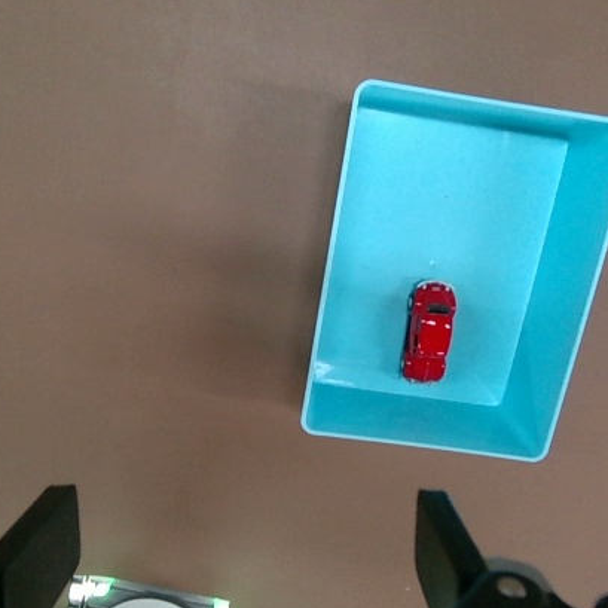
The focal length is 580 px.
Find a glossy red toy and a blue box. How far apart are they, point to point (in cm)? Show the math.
Glossy red toy: pixel (433, 299), depth ≈ 58.0 cm
Blue box: pixel (489, 196), depth ≈ 58.4 cm
Difference in the image plane ≈ 12.0 cm
Depth difference = 58.4 - 58.0 = 0.4 cm
Distance = √(difference in the image plane² + depth difference²) = √(12.0² + 0.4²) = 12.0 cm
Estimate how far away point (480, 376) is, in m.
0.633
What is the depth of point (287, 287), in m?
0.607
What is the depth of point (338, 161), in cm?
57.5
